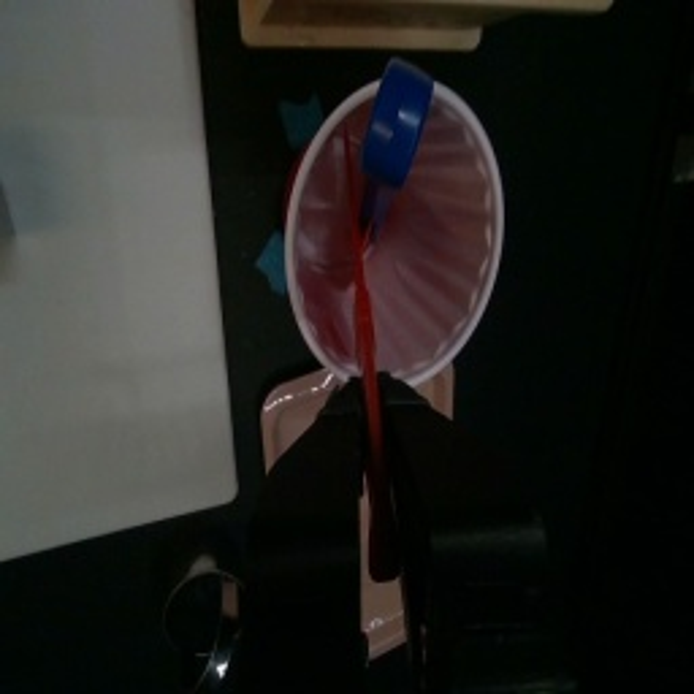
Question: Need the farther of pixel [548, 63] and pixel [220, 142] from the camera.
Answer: Pixel [548, 63].

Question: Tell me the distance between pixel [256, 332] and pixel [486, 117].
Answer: 198 millimeters.

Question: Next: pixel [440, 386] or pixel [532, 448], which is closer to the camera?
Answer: Pixel [440, 386].

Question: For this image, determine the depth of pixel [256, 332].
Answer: 286 millimeters.

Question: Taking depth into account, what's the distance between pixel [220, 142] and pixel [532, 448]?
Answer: 343 millimeters.

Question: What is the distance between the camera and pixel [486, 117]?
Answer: 301 millimeters.

